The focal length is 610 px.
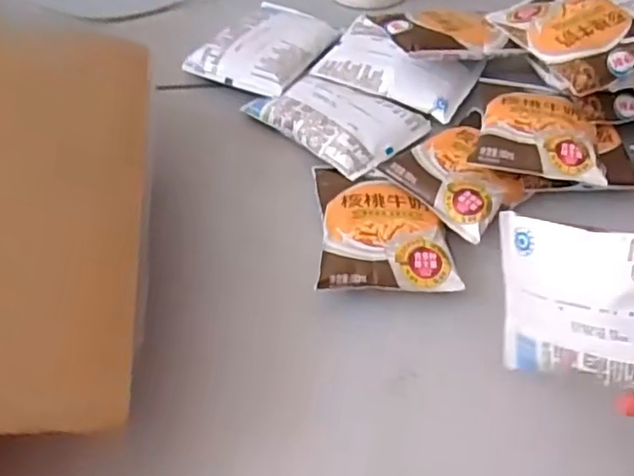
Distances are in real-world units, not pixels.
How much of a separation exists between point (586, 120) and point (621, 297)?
9.22 inches

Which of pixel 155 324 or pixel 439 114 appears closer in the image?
pixel 155 324

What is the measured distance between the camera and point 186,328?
462 mm

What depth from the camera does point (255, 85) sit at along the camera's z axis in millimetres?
550

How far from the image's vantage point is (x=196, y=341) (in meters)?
0.463

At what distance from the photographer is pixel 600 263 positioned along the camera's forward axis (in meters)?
0.291

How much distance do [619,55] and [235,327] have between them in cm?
37.2

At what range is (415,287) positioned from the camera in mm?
411

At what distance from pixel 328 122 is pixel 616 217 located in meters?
0.236

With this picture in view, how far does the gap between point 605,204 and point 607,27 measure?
15.2cm

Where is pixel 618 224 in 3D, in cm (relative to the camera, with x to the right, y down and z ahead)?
(22.9, -1.1, 44.2)

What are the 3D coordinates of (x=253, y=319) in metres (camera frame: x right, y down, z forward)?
(-0.048, 0.066, 0.490)

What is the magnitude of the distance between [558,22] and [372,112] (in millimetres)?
171

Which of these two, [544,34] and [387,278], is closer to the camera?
[387,278]

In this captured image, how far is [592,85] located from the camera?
473 mm

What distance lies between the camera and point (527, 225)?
1.040ft

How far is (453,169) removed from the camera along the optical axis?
0.460m

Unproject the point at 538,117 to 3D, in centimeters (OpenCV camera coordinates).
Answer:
(16.8, -9.0, 45.8)

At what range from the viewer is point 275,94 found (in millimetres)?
538

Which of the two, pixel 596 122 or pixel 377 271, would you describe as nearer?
pixel 377 271

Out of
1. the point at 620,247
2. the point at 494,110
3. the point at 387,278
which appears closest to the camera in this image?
the point at 620,247

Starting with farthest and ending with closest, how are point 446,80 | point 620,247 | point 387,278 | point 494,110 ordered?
point 446,80 > point 494,110 > point 387,278 > point 620,247

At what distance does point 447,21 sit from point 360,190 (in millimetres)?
191
